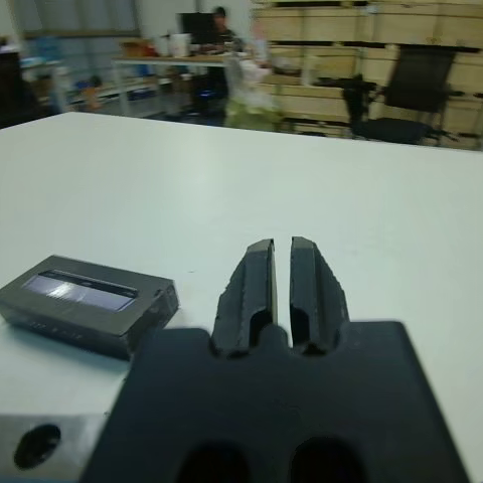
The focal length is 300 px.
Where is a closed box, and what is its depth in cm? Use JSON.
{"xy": [86, 305], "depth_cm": 19.1}
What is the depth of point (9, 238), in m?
0.294
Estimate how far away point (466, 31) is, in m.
2.007
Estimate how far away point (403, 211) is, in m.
0.357
